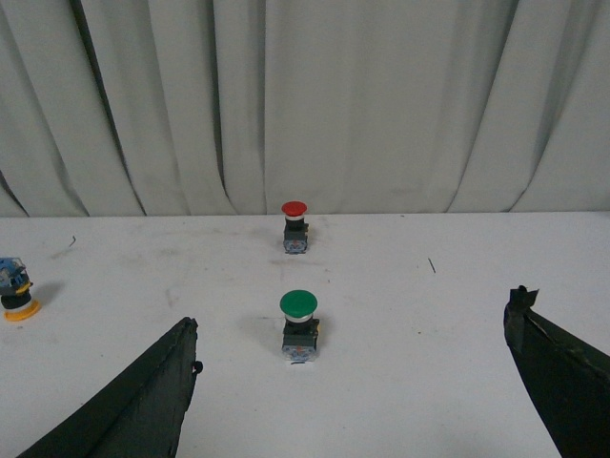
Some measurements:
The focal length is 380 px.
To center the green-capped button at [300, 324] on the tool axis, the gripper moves 1.4 centimetres left and 20.4 centimetres down.
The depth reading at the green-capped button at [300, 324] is 38.7 centimetres.
